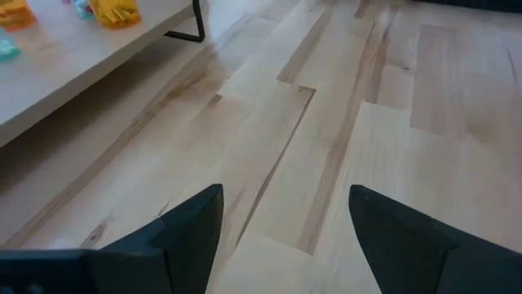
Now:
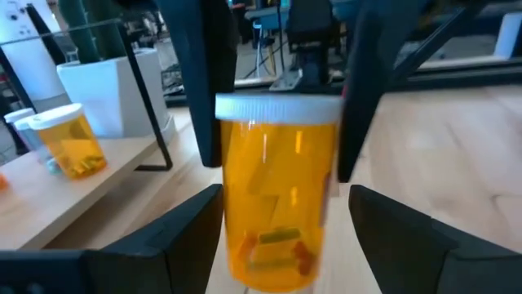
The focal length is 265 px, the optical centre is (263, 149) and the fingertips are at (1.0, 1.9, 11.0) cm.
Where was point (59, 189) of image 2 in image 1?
[91, 36]
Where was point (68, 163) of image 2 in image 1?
[98, 8]
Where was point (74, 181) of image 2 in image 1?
[107, 30]
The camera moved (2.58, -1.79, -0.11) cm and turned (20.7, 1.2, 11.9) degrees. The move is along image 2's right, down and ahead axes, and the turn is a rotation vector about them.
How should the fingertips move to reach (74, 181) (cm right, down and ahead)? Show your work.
Match in image 1: (107, 30)
Lens distortion: small
Without the rotation = (107, 30) rotated by (-20.7, -1.2, -11.9) degrees = (100, 164)
Shift in x = 100 - 74 = 26 px
Pixels from centre = 100 - 263 = -163 px
Depth = (focal length * move right - pixels from centre * move ahead) / shift = (265 * 2.58 - (-163) * (-0.11)) / 26 = (683.7 - 17.93) / 26 = 665.77 / 26 = 25.6 cm
Right of the camera: about -18.5 cm
Down from the camera: about 3.2 cm
Offset = (right, down, depth) - fingertips = (-18.5, 3.2, 25.6) - (1.0, 1.9, 11.0) = (-19.5, 1.3, 14.6) cm
Is that point where the fingertips would close? no
